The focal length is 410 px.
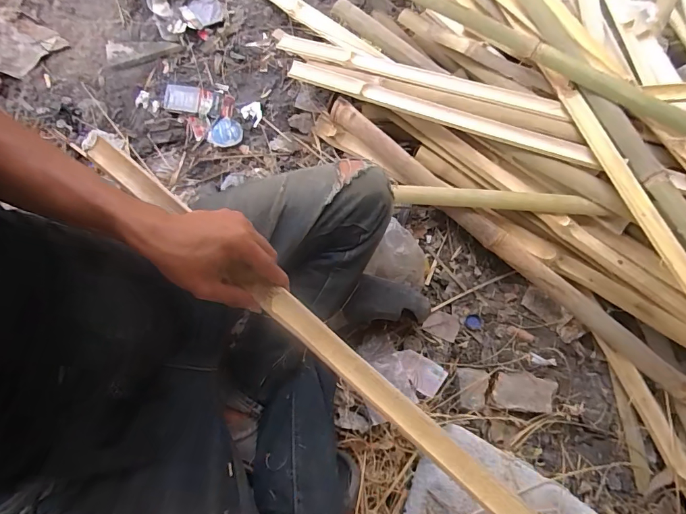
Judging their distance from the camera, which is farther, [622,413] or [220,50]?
[220,50]

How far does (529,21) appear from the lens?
80.2 cm

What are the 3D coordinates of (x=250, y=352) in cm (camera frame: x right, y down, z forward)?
(-14.1, 14.7, 62.6)

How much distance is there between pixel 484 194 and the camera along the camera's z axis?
74.0 centimetres

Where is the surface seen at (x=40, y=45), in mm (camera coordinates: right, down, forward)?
(-623, -436, 840)

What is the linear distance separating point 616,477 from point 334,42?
3.216 ft

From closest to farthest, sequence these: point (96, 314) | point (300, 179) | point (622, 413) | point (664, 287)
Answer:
point (96, 314)
point (300, 179)
point (664, 287)
point (622, 413)

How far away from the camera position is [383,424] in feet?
2.285

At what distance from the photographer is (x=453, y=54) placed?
2.669 ft

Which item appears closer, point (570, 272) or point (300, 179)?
point (300, 179)

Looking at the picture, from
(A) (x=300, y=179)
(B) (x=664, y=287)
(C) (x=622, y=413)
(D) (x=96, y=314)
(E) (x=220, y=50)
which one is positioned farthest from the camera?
(E) (x=220, y=50)

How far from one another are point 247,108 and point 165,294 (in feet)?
1.746

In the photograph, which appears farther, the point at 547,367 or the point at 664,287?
the point at 547,367

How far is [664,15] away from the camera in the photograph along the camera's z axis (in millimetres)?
912

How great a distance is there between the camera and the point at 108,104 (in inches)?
33.22

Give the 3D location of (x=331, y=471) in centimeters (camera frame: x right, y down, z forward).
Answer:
(-1.7, 31.8, 60.4)

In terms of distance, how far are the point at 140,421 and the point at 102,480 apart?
0.215 feet

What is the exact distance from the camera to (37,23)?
2.769 feet

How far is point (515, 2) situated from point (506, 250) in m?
0.523

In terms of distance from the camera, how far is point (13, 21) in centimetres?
83.4

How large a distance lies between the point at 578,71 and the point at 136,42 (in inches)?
34.68

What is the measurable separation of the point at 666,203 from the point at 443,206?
0.352 meters

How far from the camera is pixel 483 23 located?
797 mm
